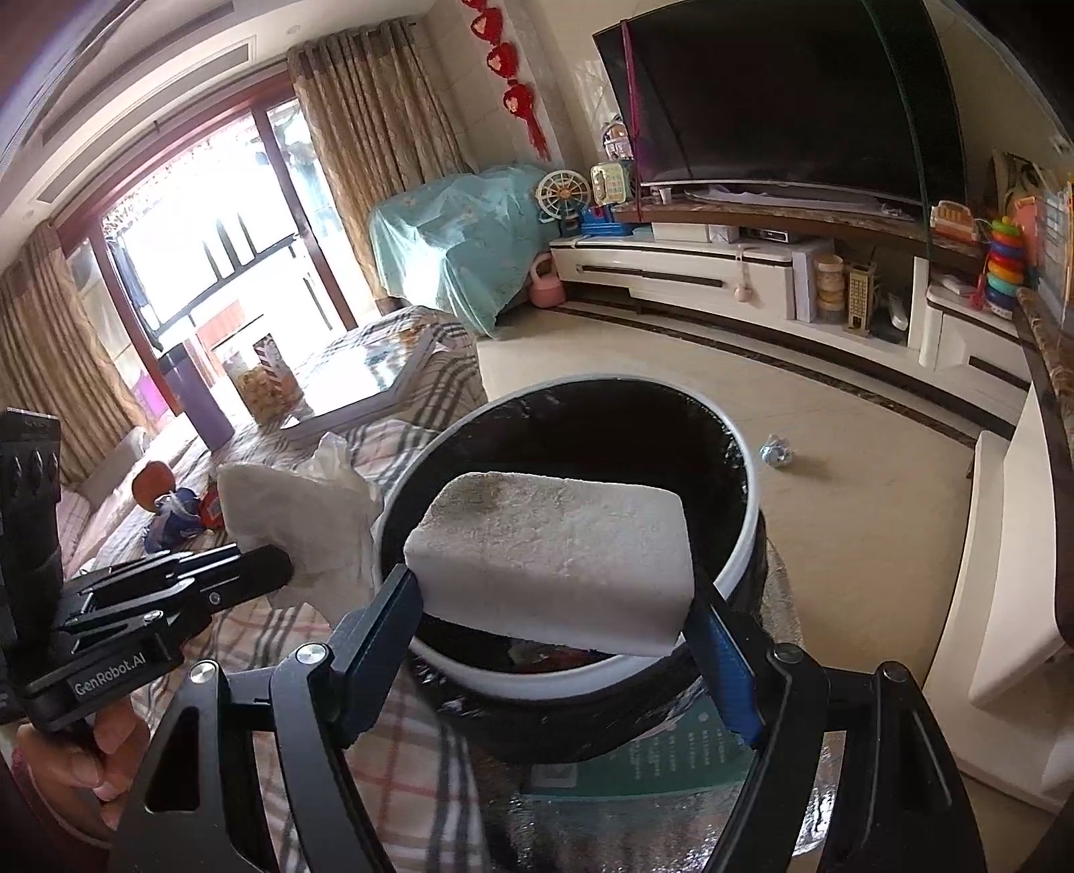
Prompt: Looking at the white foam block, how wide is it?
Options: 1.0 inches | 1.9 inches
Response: 1.9 inches

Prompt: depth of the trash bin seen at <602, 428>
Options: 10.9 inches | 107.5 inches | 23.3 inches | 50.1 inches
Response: 10.9 inches

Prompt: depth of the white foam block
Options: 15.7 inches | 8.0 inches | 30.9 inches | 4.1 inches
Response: 4.1 inches

